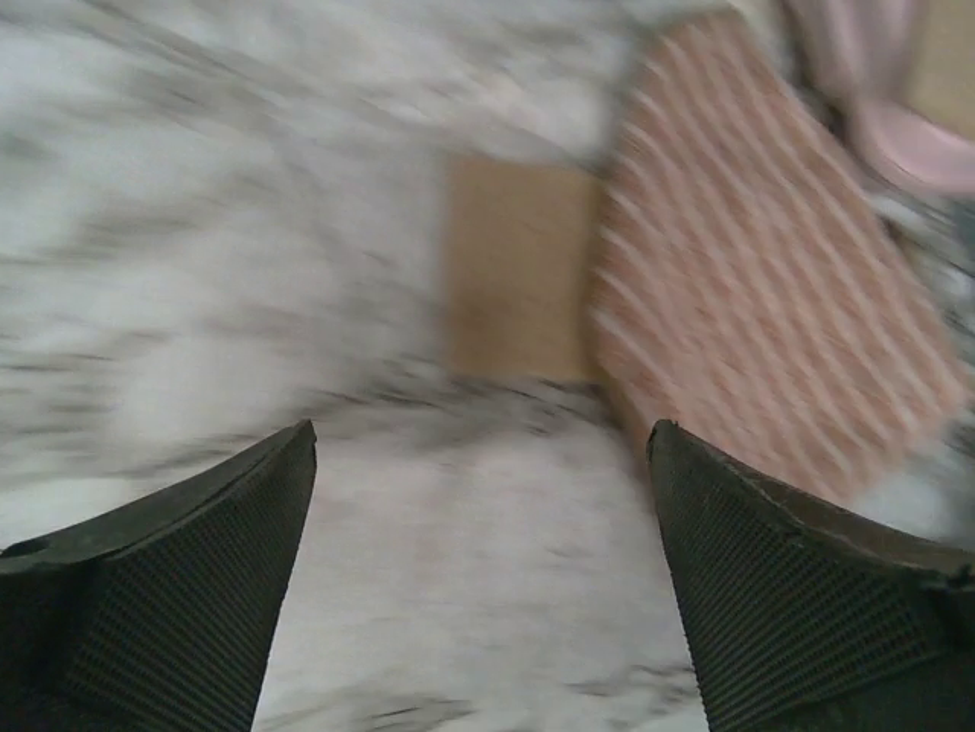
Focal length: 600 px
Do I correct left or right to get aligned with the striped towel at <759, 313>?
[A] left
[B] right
[B]
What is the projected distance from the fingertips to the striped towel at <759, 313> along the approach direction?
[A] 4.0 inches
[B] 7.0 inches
[A]
